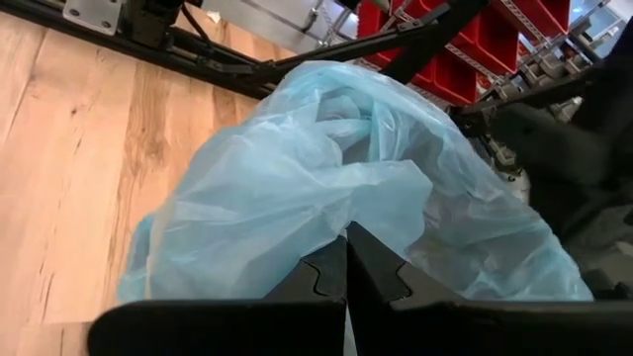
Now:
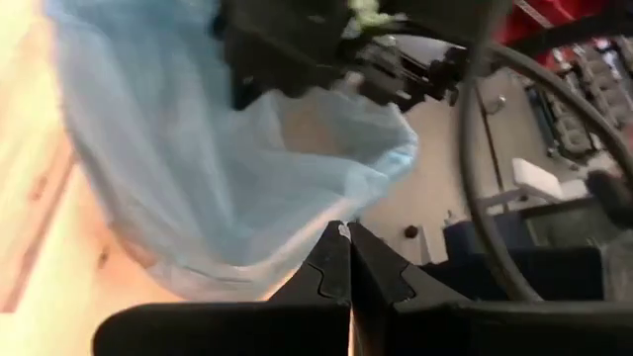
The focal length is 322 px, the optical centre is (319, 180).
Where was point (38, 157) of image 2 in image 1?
out of view
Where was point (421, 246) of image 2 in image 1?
hidden
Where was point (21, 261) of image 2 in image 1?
out of view
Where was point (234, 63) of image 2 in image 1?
moved
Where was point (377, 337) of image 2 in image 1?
on the gripper
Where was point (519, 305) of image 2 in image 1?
on the gripper
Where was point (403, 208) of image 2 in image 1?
hidden
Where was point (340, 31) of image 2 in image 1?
out of view
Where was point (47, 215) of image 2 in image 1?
out of view
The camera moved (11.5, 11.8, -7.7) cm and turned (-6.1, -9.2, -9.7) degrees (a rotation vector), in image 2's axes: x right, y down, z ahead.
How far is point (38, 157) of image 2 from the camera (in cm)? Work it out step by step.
Same point in image 1: out of view, so can't triangulate
Depth ≈ 32.2 cm
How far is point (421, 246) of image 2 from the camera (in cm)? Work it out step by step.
Same point in image 1: hidden, so can't triangulate
Depth ≈ 155.2 cm
